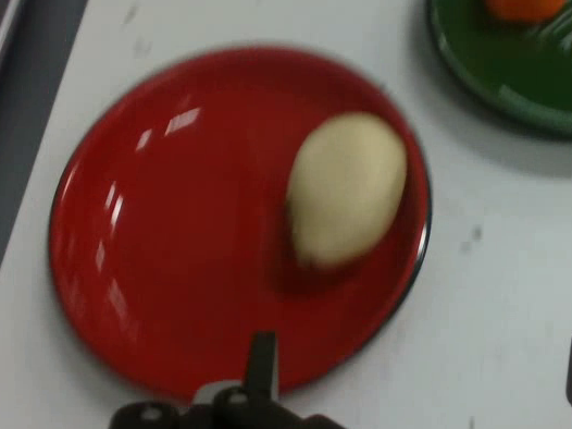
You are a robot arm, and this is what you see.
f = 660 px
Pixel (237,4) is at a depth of 53.0 cm.
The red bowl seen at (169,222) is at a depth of 45.3 cm.
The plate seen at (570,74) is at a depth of 45.2 cm.
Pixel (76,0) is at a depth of 56.9 cm.
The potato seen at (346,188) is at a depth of 38.0 cm.
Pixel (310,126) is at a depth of 46.3 cm.
